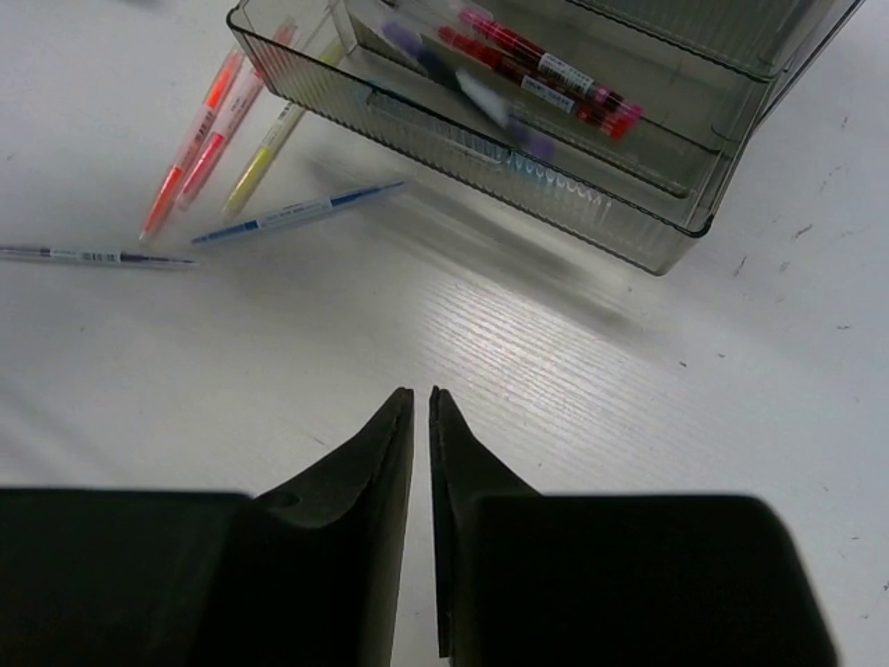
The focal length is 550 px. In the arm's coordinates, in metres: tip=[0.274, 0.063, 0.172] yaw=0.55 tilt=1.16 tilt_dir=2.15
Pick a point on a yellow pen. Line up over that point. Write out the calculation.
Yellow pen: at (275, 138)
Where the gripper would land: (454, 449)
Gap right in the image: about -0.117 m
Gap up in the image: about 0.198 m
Image right, in the arm's axes = (cos(yaw), sin(yaw)) = (cos(0.55), sin(0.55)) = (0.853, 0.523)
Image up, in the arm's axes = (-sin(yaw), cos(yaw)) = (-0.523, 0.853)
Move = gap right * image right + gap up * image up = -0.117 * (0.853, 0.523) + 0.198 * (-0.523, 0.853) = (-0.203, 0.108) m
Target = tip + move = (0.274, 0.063) + (-0.203, 0.108) = (0.071, 0.171) m
Length of the move = sqrt((-0.203)^2 + 0.108^2) = 0.230 m
Lined up already (within 0.02 m)? 0.230 >= 0.02, so no
